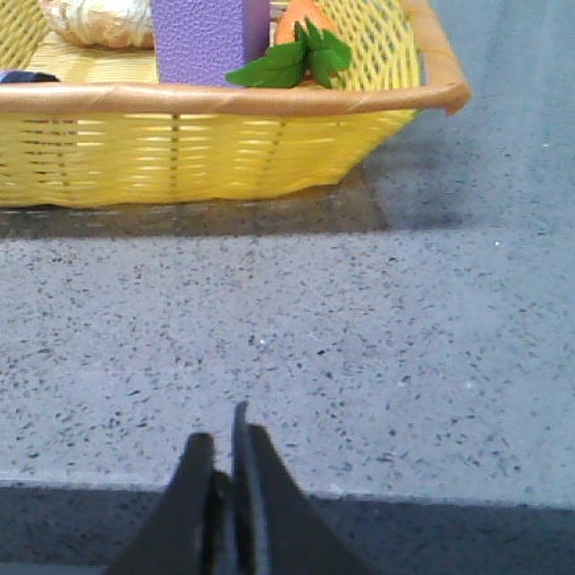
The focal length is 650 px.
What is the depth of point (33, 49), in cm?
48.4
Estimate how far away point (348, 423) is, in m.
0.192
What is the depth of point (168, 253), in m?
0.273
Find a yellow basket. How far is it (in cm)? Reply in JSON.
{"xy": [78, 142], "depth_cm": 25.5}
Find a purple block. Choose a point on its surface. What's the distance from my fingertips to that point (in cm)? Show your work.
Where the fingertips would meet: at (233, 480), depth ≈ 11.7 cm
Purple block: at (208, 38), depth ≈ 39.8 cm
Forward = object depth - fingertip depth = 39.8 - 11.7 = 28.1 cm
Right of the fingertips ≈ -0.8 cm
Down from the fingertips ≈ -19.2 cm
Total distance = √(forward² + right² + down²) = √(28.1² + (-0.8)² + (-19.2)²) = 34.0 cm
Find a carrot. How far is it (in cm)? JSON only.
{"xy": [283, 32], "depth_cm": 39.9}
